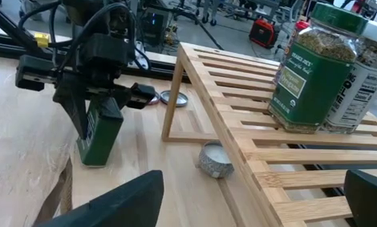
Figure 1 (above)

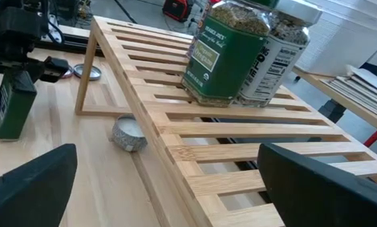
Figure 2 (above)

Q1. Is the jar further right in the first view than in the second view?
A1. yes

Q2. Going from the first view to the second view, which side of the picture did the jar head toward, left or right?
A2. left

